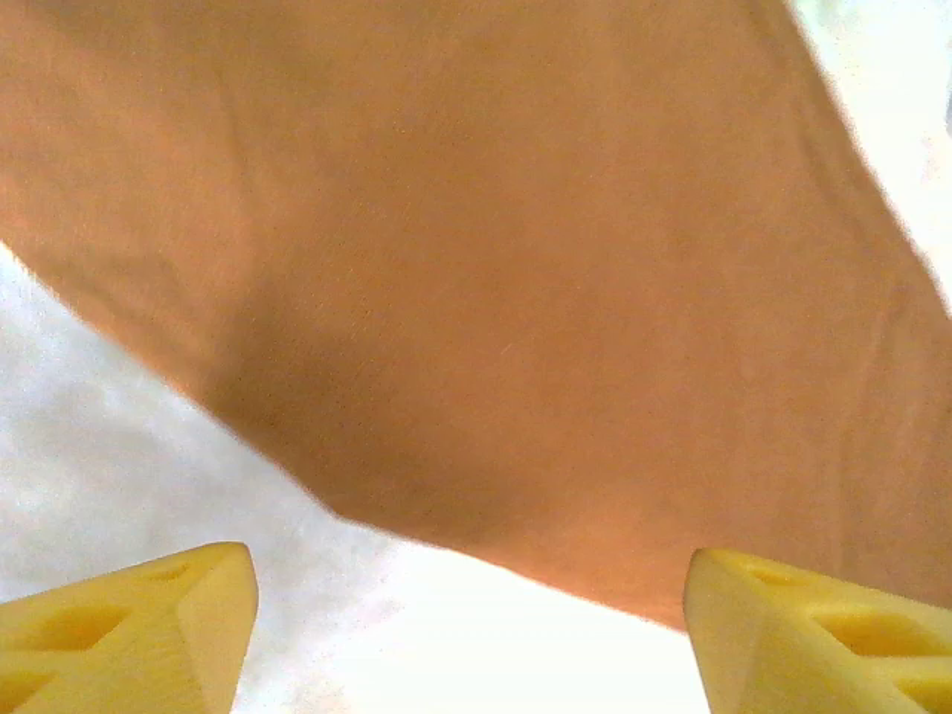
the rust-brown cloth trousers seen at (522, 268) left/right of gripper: right
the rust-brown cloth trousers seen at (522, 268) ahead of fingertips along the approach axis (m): 0.122
